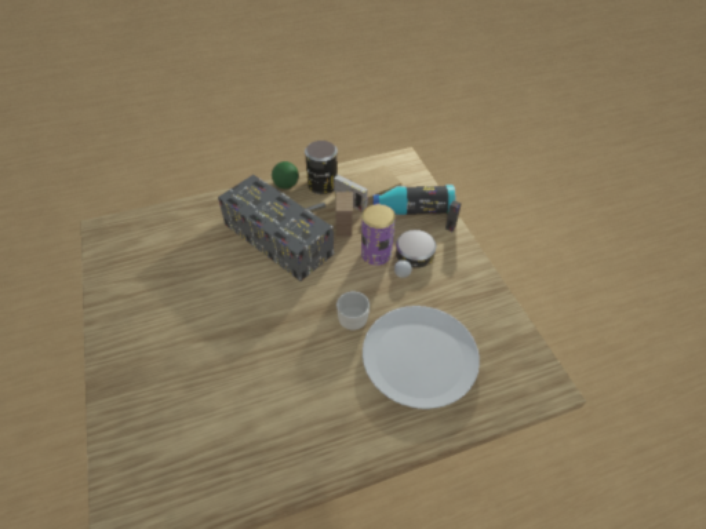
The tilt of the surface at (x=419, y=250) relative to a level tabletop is 2°.
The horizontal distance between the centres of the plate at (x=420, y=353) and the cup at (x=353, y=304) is 15.4 cm.
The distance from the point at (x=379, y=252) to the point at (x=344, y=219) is 11.5 cm.
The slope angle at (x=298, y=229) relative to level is 0°.
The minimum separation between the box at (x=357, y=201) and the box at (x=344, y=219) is 2.8 cm.
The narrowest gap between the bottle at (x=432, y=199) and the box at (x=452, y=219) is 1.5 cm.
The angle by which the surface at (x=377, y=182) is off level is 0°.
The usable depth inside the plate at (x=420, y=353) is 1.5 cm.
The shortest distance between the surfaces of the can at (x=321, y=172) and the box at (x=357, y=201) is 1.3 cm.
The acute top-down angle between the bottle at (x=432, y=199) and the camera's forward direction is 87°.
